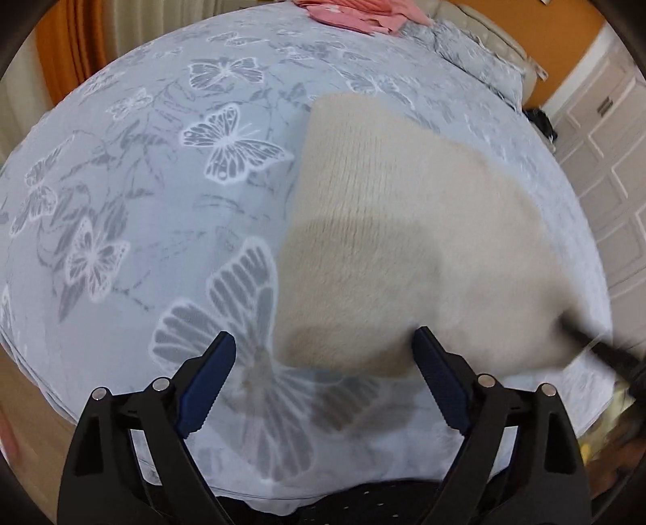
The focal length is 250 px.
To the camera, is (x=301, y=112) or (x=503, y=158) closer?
(x=301, y=112)

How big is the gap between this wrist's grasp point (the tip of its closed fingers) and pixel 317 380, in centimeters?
4.0

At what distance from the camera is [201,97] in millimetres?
223

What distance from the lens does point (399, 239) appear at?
0.393 ft

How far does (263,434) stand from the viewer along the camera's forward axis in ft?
0.392

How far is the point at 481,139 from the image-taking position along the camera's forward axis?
395 mm

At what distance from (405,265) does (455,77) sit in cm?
103.4

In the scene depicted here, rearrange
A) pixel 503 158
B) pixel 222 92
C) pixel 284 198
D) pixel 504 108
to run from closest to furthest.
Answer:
pixel 284 198
pixel 222 92
pixel 503 158
pixel 504 108

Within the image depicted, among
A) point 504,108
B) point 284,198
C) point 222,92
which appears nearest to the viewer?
point 284,198

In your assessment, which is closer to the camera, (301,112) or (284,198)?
(284,198)

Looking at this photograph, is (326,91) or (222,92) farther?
(326,91)

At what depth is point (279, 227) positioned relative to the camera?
0.179 metres

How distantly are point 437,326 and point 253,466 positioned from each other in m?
0.138

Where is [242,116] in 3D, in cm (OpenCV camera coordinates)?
(-8.5, -15.4, 22.1)

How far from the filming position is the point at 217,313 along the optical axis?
0.142 metres

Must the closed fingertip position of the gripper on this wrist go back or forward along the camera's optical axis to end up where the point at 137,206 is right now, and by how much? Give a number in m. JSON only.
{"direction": "forward", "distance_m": 0.021}

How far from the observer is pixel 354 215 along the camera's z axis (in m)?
0.118

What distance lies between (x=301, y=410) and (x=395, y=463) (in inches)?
3.27

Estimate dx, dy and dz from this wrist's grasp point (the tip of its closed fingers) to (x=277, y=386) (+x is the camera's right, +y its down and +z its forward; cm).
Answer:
(-2.7, 4.0, 0.3)

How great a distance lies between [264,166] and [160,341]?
160 millimetres

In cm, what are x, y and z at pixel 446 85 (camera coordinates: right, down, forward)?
(36.9, -52.7, 53.2)

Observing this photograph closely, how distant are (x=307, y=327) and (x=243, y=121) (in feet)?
0.729

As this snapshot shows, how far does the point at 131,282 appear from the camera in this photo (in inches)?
5.17

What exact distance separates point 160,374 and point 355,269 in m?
0.131

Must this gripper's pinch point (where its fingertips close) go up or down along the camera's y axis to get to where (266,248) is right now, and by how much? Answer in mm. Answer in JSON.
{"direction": "up", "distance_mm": 44}

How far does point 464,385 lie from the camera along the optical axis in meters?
0.067

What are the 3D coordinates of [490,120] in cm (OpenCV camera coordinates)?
(49.7, -41.7, 51.9)
